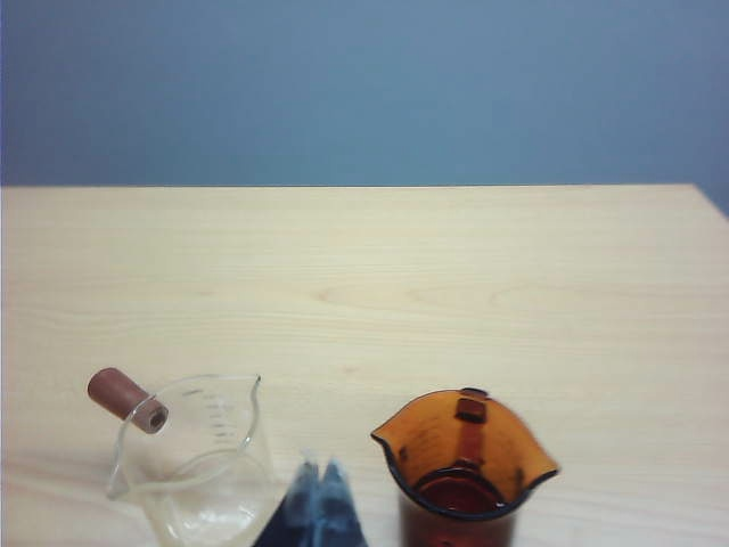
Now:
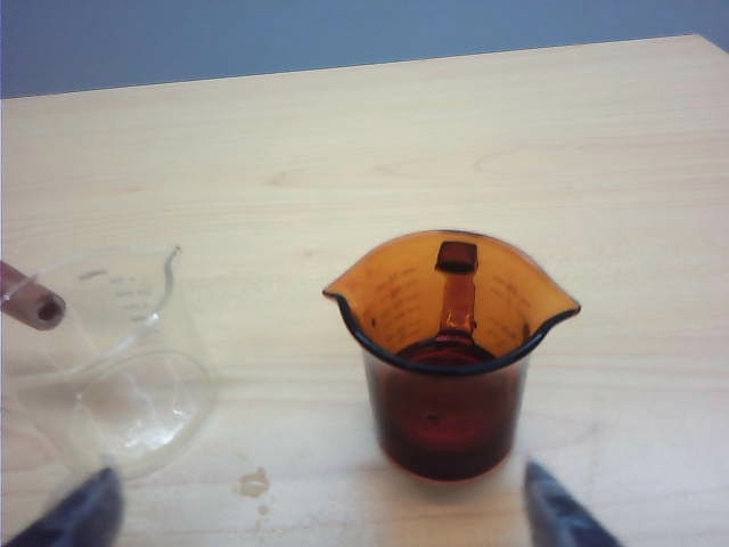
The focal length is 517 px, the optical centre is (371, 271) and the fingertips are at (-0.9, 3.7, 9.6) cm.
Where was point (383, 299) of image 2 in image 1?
[414, 439]
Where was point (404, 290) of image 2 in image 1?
[430, 431]
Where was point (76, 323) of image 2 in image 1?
[173, 426]
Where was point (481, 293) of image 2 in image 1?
[487, 440]
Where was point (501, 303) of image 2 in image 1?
[503, 452]
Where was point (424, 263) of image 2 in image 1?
[445, 413]
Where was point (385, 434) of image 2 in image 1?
[409, 544]
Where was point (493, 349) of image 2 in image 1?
[495, 483]
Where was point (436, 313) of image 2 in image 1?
[453, 450]
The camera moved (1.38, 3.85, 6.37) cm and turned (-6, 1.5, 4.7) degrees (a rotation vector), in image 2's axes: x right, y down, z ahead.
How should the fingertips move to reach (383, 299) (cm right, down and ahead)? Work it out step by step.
In image 1: (414, 439)
Lens distortion: small
With the camera's turn undone = (414, 439) rotated by (6, -1.5, -4.7) degrees = (410, 377)
Parallax in y = 377 - 299 = 78 px
Pixels from centre = 377 - 271 = 106 px
Depth = (focal length · move down - pixels from centre · move ahead) / parallax = (517 · 3.85 - 106 · 6.37) / 78 = (1990.45 - 675.22) / 78 = 1315.23 / 78 = 16.9 cm
Right of the camera = (x - centre x) · depth / focal length = (383 - 371) · 16.9 / 517 = 0.4 cm
Down from the camera = (y - centre y) · depth / focal length = (299 - 271) · 16.9 / 517 = 0.9 cm
From the fingertips = (right, down, depth) - fingertips = (0.4, 0.9, 16.9) - (-0.9, 3.7, 9.6) = (1.3, -2.8, 7.3) cm
If I closed now, would that point be between the fingertips? no
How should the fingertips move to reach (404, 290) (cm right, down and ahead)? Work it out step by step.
In image 1: (430, 431)
Lens distortion: small
With the camera's turn undone = (430, 431) rotated by (6, -1.5, -4.7) degrees = (425, 368)
Parallax in y = 368 - 290 = 78 px
Pixels from centre = 368 - 271 = 97 px
Depth = (focal length · move down - pixels from centre · move ahead) / parallax = (517 · 3.85 - 97 · 6.37) / 78 = (1990.45 - 617.89) / 78 = 1372.56 / 78 = 17.6 cm
Right of the camera = (x - centre x) · depth / focal length = (404 - 371) · 17.6 / 517 = 1.1 cm
Down from the camera = (y - centre y) · depth / focal length = (290 - 271) · 17.6 / 517 = 0.6 cm
From the fingertips = (right, down, depth) - fingertips = (1.1, 0.6, 17.6) - (-0.9, 3.7, 9.6) = (2.0, -3.1, 8.0) cm
If I closed now, would that point be between the fingertips? no
